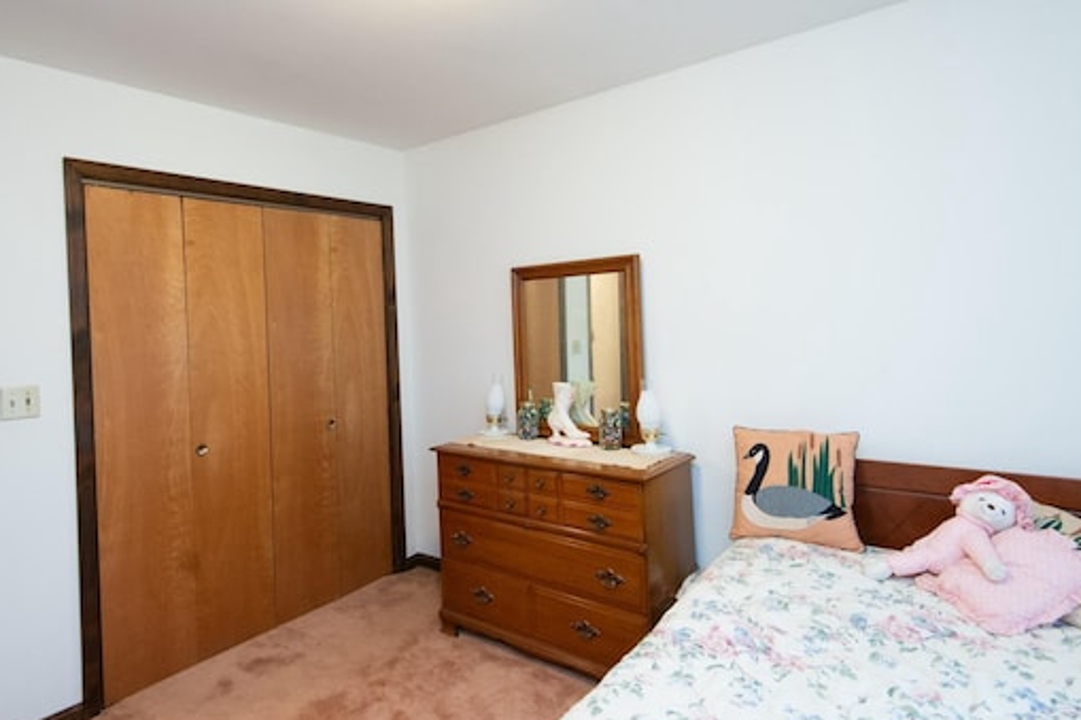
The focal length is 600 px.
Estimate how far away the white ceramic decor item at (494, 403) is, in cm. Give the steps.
Edge pixels: (495, 378), (497, 436)
True span: about 28.3 cm
Apparent span = sqrt((497 - 495)^2 + (436 - 378)^2) = 58 px
Distance from the camera = focal length * true span / apparent span = 600 * 28.3 / 58 = 292.8 cm
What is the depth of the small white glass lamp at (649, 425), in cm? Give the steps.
Edge pixels: (650, 388), (645, 454)
True span: about 27.1 cm
Apparent span = sqrt((650 - 645)^2 + (454 - 388)^2) = 66 px
Distance from the camera = focal length * true span / apparent span = 600 * 27.1 / 66 = 246.4 cm
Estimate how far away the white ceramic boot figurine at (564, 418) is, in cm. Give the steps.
Edge pixels: (554, 382), (576, 447)
True span: about 30.7 cm
Apparent span = sqrt((576 - 554)^2 + (447 - 382)^2) = 69 px
Distance from the camera = focal length * true span / apparent span = 600 * 30.7 / 69 = 267.0 cm
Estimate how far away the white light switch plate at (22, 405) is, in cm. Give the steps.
Edge pixels: (0, 403), (41, 403)
True span: about 14.9 cm
Apparent span = 41 - 0 = 41 px
Distance from the camera = focal length * true span / apparent span = 600 * 14.9 / 41 = 218.0 cm
